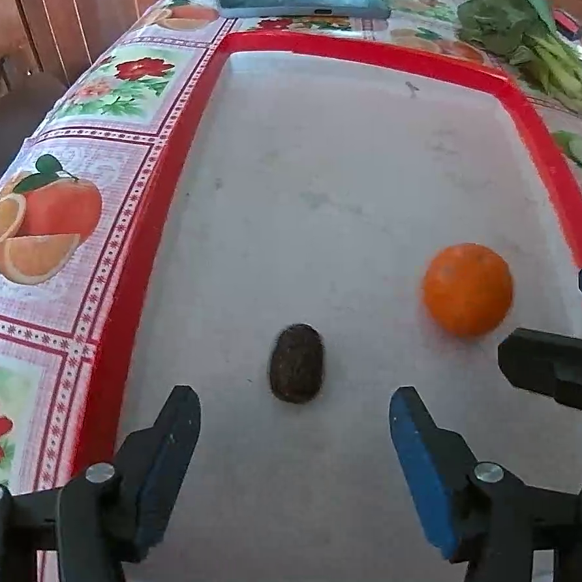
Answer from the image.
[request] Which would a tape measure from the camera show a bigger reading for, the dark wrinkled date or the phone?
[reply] The phone
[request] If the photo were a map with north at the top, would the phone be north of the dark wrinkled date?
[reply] Yes
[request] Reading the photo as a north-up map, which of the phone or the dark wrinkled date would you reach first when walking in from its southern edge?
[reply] The dark wrinkled date
